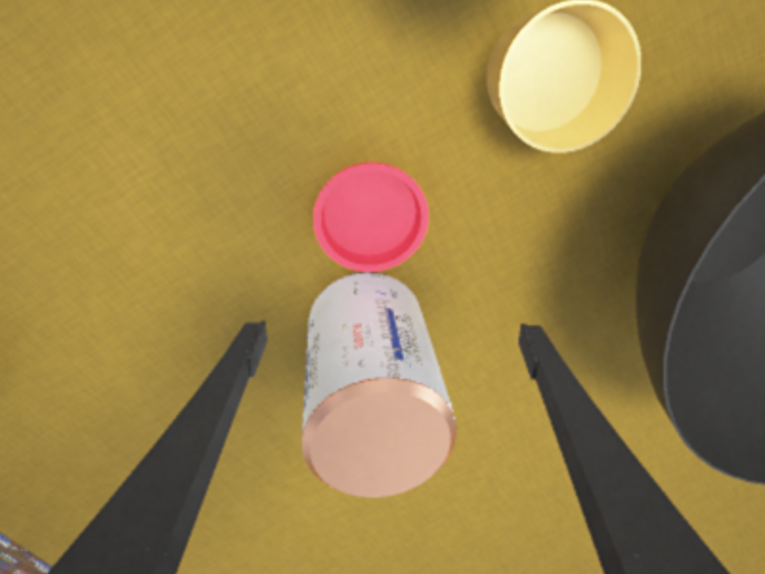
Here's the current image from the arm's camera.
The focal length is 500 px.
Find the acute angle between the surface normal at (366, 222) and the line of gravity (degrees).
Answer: 0
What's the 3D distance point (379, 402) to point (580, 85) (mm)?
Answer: 200
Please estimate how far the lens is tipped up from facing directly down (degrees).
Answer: 30
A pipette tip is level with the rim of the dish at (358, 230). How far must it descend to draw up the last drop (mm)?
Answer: 11
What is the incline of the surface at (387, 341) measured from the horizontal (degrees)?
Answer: 90
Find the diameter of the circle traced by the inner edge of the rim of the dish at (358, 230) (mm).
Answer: 59
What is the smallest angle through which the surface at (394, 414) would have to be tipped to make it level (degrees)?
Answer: 0
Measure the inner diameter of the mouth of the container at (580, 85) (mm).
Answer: 68
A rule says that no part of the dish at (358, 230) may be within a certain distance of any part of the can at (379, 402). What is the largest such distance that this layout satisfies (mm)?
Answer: 6
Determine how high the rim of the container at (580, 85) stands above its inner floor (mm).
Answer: 29
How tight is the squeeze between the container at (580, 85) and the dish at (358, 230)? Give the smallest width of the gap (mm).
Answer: 58
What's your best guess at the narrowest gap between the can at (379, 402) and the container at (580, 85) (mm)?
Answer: 113
